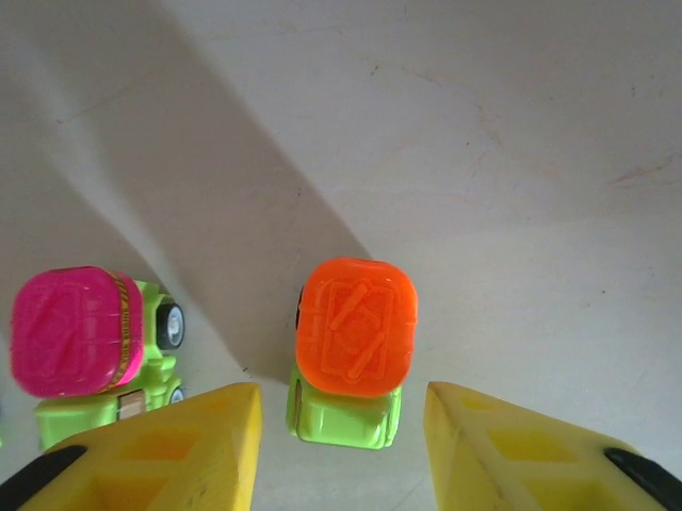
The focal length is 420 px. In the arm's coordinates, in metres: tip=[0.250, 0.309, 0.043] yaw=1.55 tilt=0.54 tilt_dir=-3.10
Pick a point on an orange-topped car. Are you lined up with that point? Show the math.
Orange-topped car: at (354, 339)
Going straight down, the gripper lands at: (345, 405)
Error right in the image: about 0.003 m
Error up in the image: about 0.016 m
Image right, in the arm's axes = (cos(yaw), sin(yaw)) = (cos(1.55), sin(1.55)) = (0.021, 1.000)
Image up, in the arm's axes = (-sin(yaw), cos(yaw)) = (-1.000, 0.021)
Move = error right * image right + error up * image up = 0.003 * (0.021, 1.000) + 0.016 * (-1.000, 0.021) = (-0.016, 0.003) m
Goal = tip + move = (0.250, 0.309) + (-0.016, 0.003) = (0.234, 0.312) m
Distance to move = sqrt((-0.016)^2 + 0.003^2) = 0.016 m
Lined up (within 0.02 m)? 0.016 < 0.02, so yes
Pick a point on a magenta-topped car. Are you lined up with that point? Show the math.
Magenta-topped car: at (78, 333)
Going straight down, the gripper lands at: (345, 405)
Error right in the image: about -0.057 m
Error up in the image: about 0.016 m
Image right, in the arm's axes = (cos(yaw), sin(yaw)) = (cos(1.55), sin(1.55)) = (0.021, 1.000)
Image up, in the arm's axes = (-sin(yaw), cos(yaw)) = (-1.000, 0.021)
Move = error right * image right + error up * image up = -0.057 * (0.021, 1.000) + 0.016 * (-1.000, 0.021) = (-0.017, -0.057) m
Goal = tip + move = (0.250, 0.309) + (-0.017, -0.057) = (0.233, 0.252) m
Distance to move = sqrt((-0.017)^2 + (-0.057)^2) = 0.059 m
Lined up (within 0.02 m)? 0.059 >= 0.02, so no
